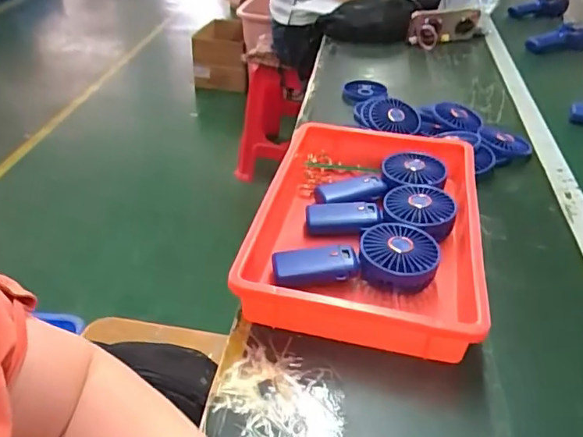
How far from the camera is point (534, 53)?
135.7 centimetres

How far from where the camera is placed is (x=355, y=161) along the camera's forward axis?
79.0 cm

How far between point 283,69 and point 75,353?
64.21 inches

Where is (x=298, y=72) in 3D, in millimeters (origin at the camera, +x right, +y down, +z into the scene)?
(23, -484, 1742)

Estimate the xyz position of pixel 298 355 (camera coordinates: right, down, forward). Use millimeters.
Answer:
(7, 136, 520)

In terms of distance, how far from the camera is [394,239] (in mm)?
596

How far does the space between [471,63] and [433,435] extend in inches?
39.39

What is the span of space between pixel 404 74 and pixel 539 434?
930 millimetres

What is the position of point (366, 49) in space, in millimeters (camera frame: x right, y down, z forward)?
(181, -409, 1270)

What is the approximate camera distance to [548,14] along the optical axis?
63.33 inches

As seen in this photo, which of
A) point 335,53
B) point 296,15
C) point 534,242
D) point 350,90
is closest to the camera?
point 534,242

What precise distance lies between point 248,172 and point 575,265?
1.724m

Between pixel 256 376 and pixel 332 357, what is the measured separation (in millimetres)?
82

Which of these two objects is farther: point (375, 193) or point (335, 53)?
point (335, 53)

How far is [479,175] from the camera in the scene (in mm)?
803

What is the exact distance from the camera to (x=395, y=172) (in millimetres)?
725

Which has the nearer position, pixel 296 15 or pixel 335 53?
pixel 335 53

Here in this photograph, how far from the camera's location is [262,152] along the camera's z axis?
208.0 centimetres

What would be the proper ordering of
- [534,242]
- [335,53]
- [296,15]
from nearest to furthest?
1. [534,242]
2. [335,53]
3. [296,15]

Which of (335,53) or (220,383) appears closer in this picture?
(220,383)

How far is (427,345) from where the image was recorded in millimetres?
496

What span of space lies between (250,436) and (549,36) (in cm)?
129.2

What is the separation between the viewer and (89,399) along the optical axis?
0.336m
